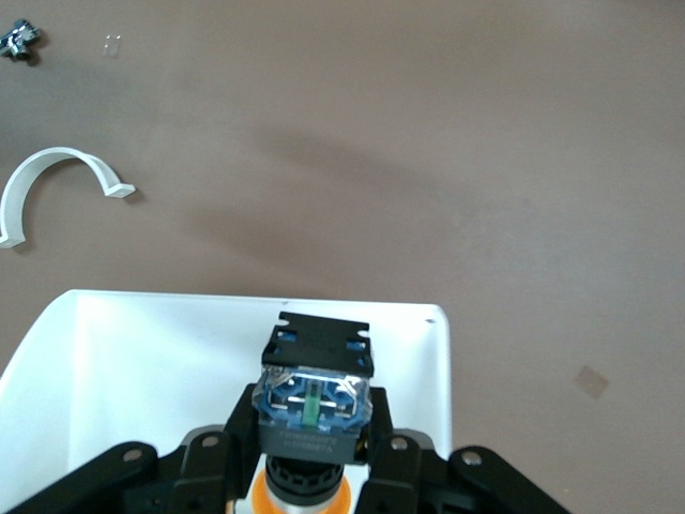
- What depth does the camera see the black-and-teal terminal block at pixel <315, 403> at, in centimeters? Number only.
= 13.2
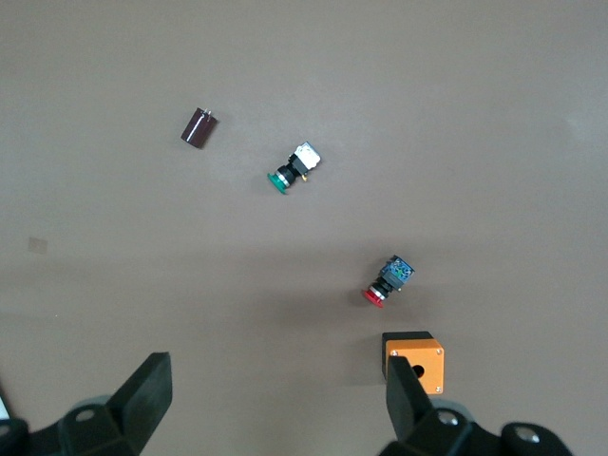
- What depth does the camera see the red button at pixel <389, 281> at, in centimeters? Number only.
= 55.1
